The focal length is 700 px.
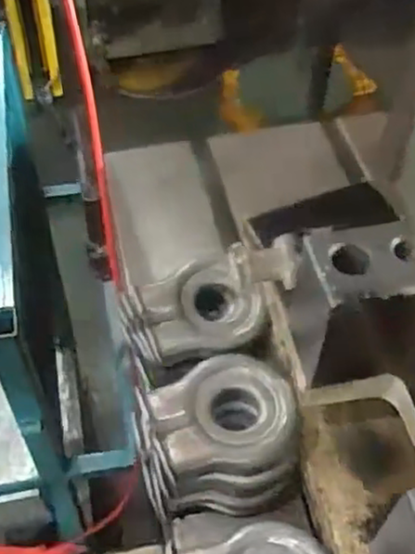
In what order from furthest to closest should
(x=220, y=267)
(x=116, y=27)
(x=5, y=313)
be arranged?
(x=116, y=27), (x=5, y=313), (x=220, y=267)

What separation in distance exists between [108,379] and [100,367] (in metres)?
0.050

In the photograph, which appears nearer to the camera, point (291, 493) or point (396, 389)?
point (396, 389)

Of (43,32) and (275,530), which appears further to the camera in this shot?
(43,32)

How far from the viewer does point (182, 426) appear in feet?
1.844

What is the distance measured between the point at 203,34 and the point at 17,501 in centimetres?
200.1

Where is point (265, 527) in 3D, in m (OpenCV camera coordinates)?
(0.044, 0.194, 0.552)

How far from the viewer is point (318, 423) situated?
61.7cm

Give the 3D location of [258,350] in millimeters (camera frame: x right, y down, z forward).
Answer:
(45, 66, 639)

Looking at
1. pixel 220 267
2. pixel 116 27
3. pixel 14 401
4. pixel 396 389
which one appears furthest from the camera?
pixel 116 27

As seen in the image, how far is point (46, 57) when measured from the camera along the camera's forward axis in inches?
34.37

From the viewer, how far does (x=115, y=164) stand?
88.2cm

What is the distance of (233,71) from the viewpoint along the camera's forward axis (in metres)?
2.629

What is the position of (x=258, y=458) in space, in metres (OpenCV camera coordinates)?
(0.039, 0.142, 0.553)

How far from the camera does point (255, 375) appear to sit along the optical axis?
0.581m

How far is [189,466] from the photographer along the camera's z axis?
54.5 cm

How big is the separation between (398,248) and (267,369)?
165 millimetres

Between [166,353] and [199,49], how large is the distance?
2.202 metres

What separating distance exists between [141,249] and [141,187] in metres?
0.078

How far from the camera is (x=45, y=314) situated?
1.467m

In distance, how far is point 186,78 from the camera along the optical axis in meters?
2.706

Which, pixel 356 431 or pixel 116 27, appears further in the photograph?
pixel 116 27

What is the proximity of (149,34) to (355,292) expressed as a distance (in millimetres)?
2301
